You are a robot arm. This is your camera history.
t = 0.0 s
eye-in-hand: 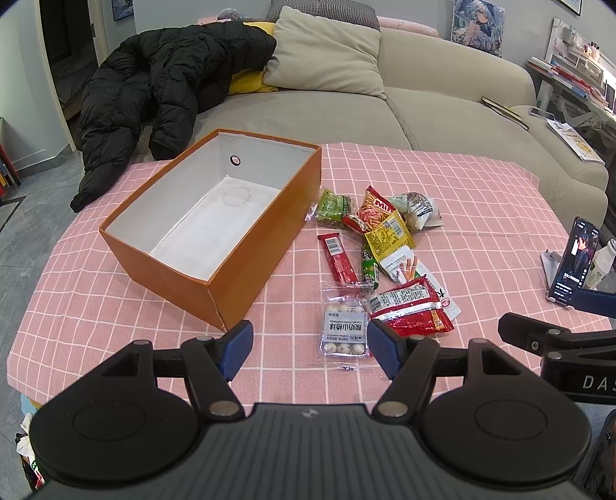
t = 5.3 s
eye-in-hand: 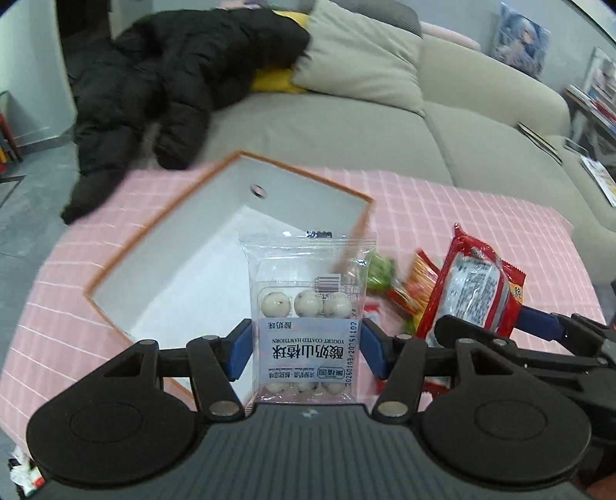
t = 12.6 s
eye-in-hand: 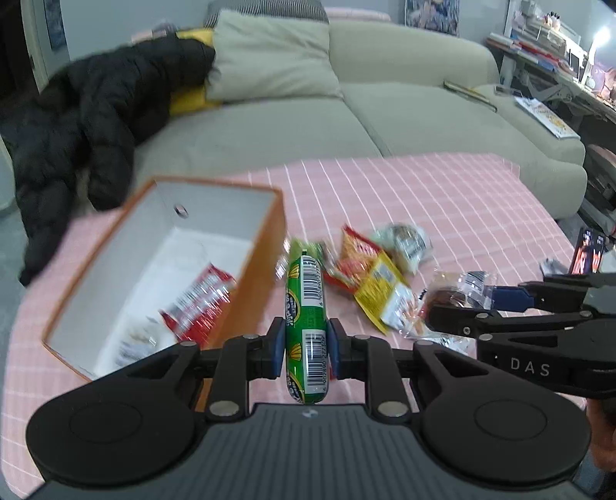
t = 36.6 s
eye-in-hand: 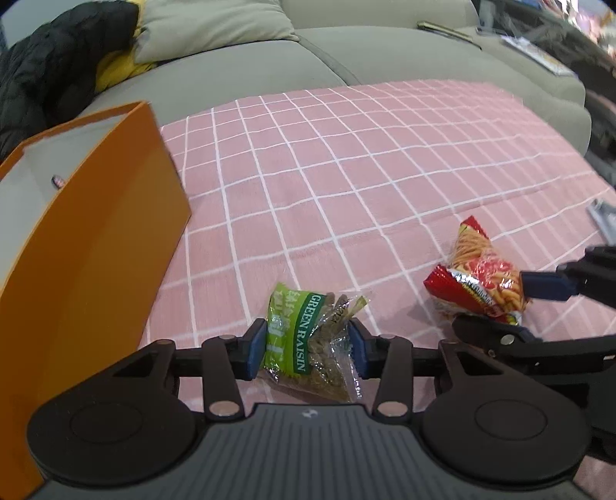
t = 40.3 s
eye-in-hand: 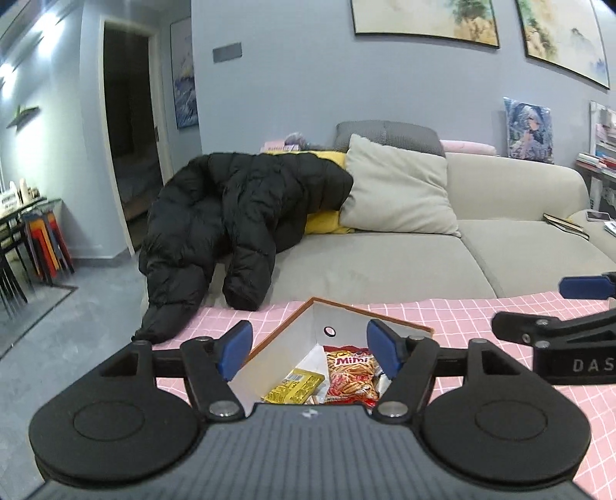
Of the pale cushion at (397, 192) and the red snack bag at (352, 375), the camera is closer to the red snack bag.
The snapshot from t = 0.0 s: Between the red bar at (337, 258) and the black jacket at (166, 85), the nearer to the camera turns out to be the red bar.
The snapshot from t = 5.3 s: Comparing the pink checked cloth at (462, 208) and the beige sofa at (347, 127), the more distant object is the beige sofa.
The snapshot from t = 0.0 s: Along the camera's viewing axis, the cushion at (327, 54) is 85.9 cm out.
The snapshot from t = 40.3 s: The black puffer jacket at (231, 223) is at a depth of 74.1 cm.
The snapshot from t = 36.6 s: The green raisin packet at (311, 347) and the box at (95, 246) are 13.3 cm apart.
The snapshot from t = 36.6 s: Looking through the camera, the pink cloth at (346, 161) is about 27.8 cm away.
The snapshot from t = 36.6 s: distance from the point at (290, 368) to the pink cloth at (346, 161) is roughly 21.4 cm
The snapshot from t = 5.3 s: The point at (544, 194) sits 64.9 cm from the camera.
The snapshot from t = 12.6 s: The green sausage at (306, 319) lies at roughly 14.1 cm from the camera.
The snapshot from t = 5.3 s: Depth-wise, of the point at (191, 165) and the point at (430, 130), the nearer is the point at (191, 165).
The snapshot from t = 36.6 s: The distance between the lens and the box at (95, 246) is 13.0 cm.
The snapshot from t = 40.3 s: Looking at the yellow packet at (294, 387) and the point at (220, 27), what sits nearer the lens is the yellow packet at (294, 387).
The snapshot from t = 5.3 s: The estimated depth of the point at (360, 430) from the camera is 5.3 cm.
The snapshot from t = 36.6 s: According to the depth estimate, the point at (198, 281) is 20.3 cm from the camera.
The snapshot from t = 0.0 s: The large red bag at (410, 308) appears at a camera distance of 35.1 cm.
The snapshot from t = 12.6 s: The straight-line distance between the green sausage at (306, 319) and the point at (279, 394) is 20.8 cm.
